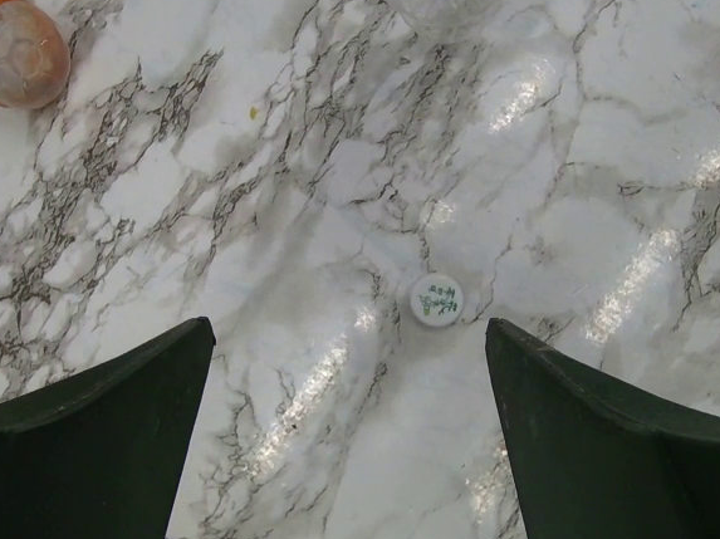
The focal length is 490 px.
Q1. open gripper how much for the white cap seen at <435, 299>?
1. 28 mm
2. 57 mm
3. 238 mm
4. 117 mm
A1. 1

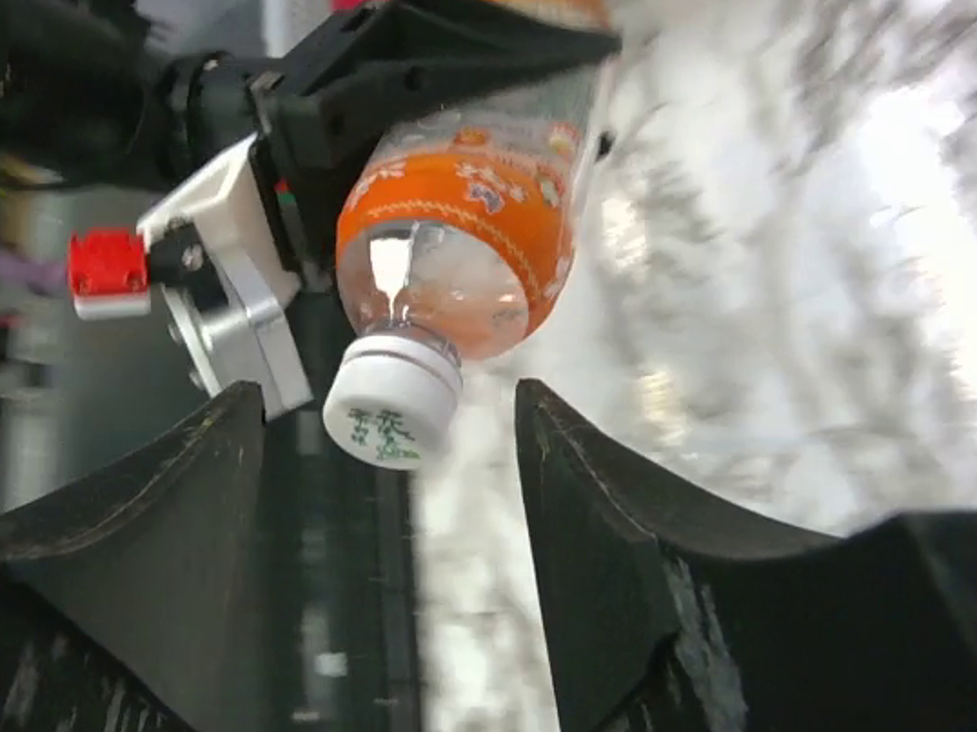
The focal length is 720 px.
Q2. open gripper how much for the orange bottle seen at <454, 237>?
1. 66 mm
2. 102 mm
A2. 1

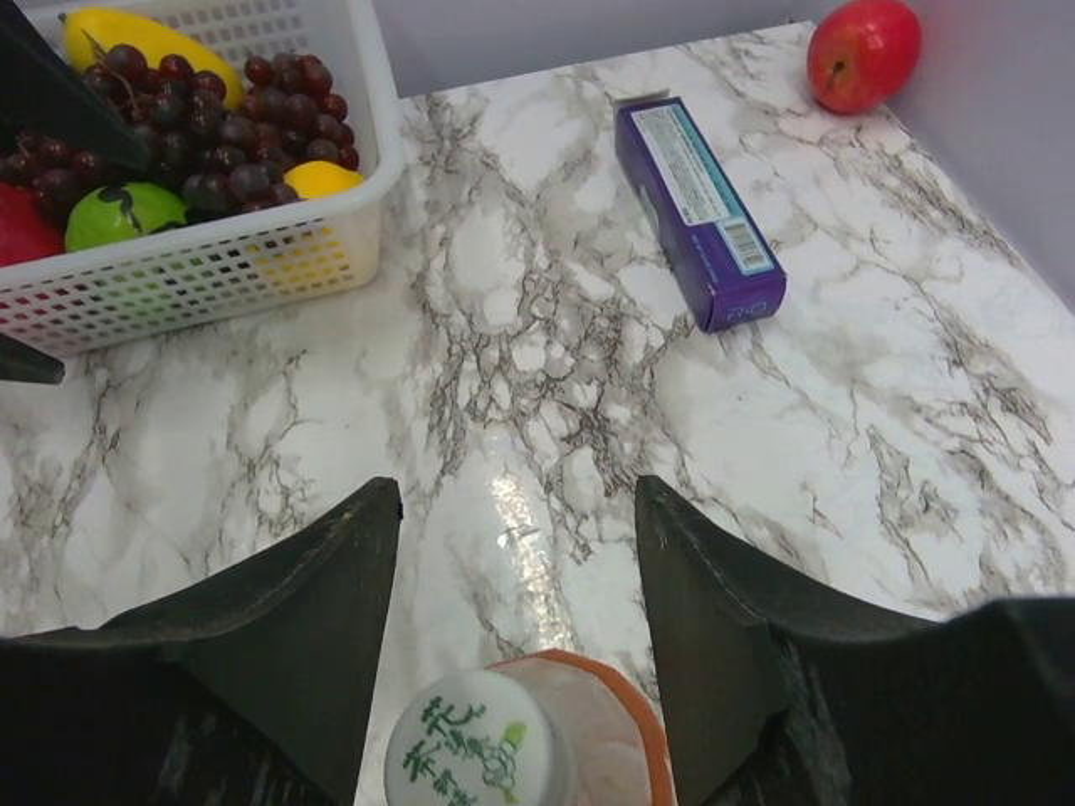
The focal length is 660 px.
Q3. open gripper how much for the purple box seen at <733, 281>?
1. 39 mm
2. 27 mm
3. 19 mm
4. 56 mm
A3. 4

